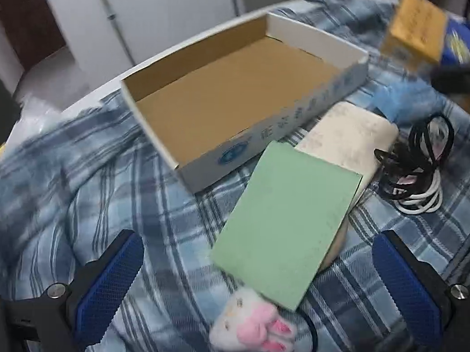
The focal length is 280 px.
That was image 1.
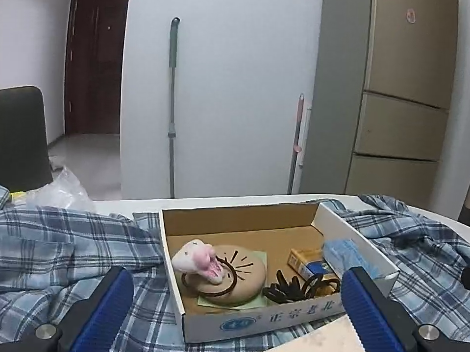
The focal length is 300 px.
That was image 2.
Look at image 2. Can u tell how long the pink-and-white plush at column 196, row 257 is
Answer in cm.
4.8 centimetres.
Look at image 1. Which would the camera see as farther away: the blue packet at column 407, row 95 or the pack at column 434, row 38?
The blue packet is deeper.
